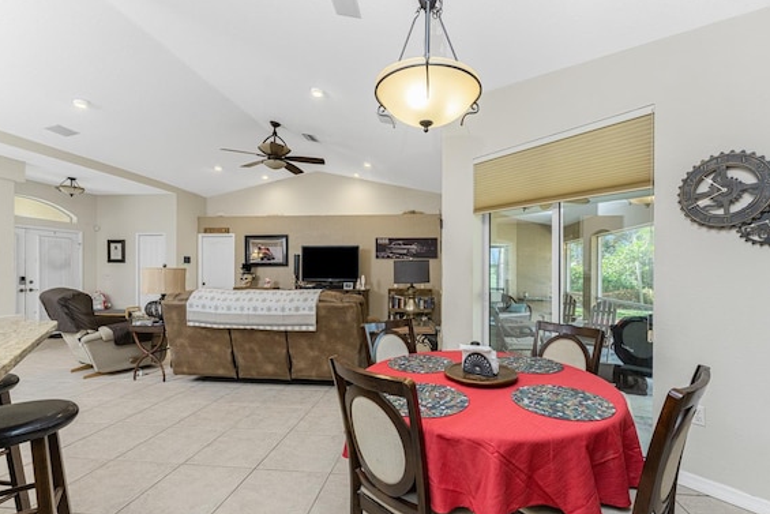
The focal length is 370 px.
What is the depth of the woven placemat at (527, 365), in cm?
201.6
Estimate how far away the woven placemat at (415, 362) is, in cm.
203.9
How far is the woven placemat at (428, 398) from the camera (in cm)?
144.5
